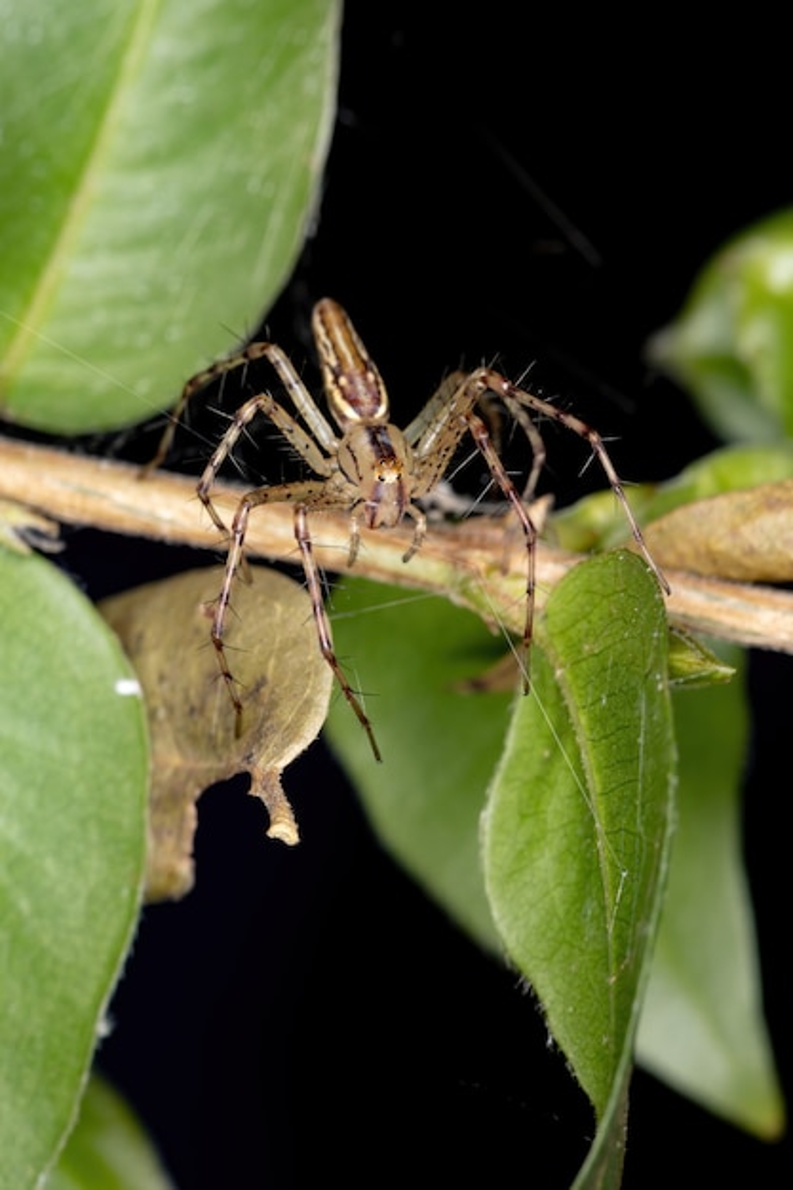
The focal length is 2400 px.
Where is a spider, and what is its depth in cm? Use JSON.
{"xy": [369, 466], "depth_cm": 12.2}
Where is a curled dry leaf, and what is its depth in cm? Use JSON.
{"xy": [206, 700], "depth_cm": 10.5}
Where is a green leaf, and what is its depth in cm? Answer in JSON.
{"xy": [586, 822], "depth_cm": 9.5}
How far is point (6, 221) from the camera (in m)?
0.113
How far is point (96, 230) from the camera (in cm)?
11.5
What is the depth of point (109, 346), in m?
0.117
